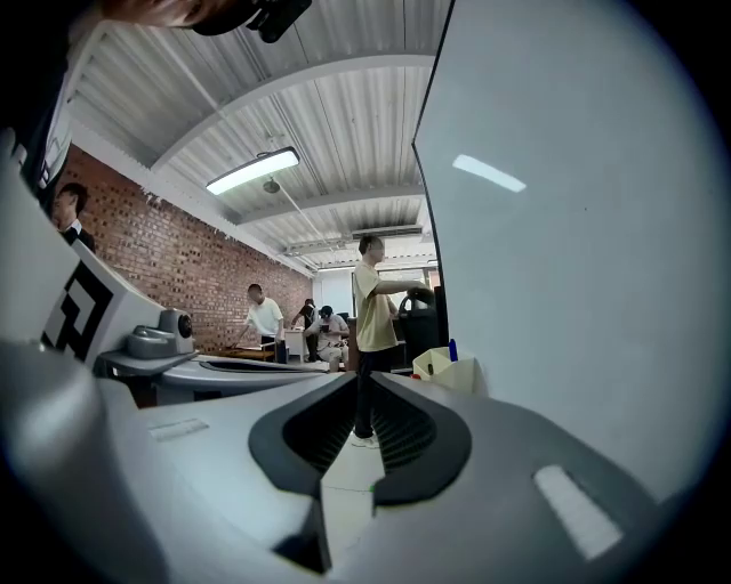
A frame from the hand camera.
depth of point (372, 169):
201.7 cm.
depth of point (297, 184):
215.9 cm.
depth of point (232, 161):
150.5 cm.
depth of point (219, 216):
218.9 cm.
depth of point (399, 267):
441.1 cm.
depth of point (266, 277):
346.8 cm.
